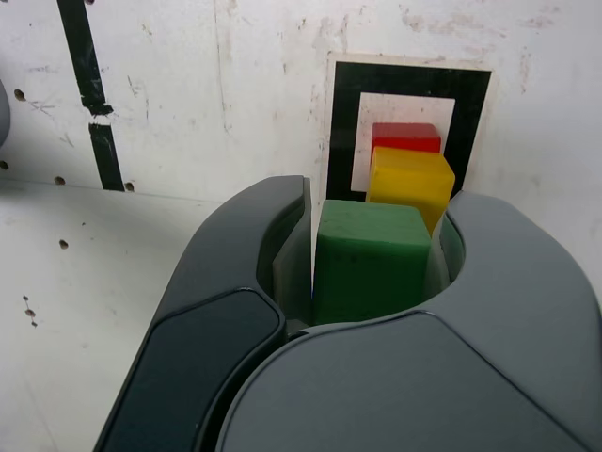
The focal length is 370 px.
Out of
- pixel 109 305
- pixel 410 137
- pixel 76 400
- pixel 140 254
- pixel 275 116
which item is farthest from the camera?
pixel 76 400

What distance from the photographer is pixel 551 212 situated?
26.0 cm

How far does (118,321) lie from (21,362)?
0.172m

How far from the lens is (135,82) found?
0.265m

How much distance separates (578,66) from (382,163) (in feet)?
0.464

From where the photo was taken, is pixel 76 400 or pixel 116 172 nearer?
pixel 116 172

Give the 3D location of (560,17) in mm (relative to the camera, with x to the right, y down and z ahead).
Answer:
(150, -119, 208)

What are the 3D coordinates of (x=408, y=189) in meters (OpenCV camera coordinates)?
(0.055, -0.018, 0.183)

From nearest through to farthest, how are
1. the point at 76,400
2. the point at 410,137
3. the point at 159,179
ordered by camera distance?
the point at 410,137 → the point at 159,179 → the point at 76,400

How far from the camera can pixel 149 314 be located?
0.372m

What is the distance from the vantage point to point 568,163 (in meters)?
0.244

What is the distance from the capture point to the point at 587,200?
25.2cm

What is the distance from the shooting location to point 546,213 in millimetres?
261

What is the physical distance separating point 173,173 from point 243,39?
0.116m

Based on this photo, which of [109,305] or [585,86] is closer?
[585,86]

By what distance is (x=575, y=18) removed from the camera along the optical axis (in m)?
0.208

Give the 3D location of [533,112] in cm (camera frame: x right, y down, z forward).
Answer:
(15.1, -7.3, 23.3)

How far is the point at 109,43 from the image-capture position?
0.255m

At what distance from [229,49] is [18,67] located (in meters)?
0.167

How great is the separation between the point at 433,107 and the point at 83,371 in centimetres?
46.8

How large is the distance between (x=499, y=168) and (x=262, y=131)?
168 mm

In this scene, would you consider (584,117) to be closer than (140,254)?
Yes

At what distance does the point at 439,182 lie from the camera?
0.588ft
